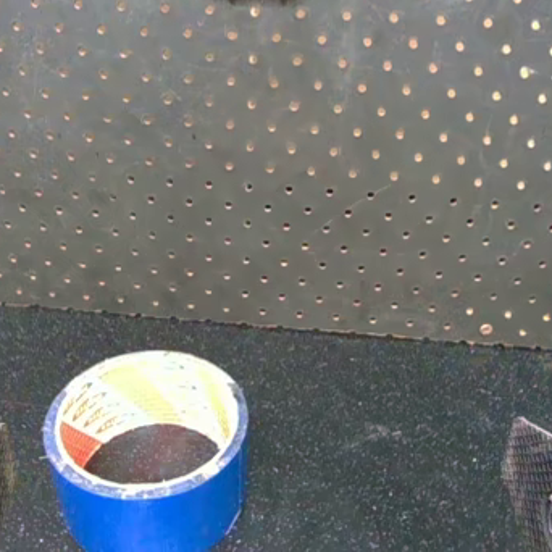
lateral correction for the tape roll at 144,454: left
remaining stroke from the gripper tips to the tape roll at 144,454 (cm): 12.5
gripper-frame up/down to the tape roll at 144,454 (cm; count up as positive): -14.7
